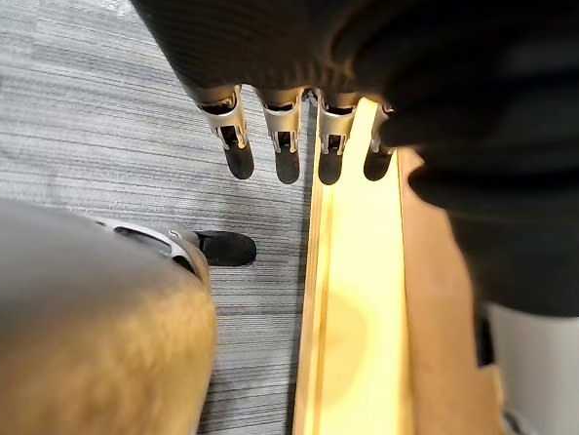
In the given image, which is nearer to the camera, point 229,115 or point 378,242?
point 229,115

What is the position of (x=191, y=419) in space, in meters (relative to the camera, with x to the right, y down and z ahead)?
(-0.034, 0.070, 0.102)

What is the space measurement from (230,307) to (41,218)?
1.513ft

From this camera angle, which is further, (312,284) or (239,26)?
(312,284)

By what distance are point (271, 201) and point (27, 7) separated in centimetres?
53.5

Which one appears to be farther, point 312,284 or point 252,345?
point 252,345

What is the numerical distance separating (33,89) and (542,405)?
71.9cm

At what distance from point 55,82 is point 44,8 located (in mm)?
134

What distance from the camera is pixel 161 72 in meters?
0.574

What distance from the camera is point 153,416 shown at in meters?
0.072

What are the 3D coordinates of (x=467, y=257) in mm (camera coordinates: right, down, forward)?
(39, 9, 63)

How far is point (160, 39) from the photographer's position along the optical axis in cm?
7.3

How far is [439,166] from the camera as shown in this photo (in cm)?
6.0

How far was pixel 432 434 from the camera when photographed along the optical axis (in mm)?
373

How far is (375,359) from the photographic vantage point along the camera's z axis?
0.415 metres

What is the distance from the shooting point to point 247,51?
0.231 ft

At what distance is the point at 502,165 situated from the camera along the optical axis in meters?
0.049

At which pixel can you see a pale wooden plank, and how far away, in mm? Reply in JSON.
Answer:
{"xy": [361, 305], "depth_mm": 421}
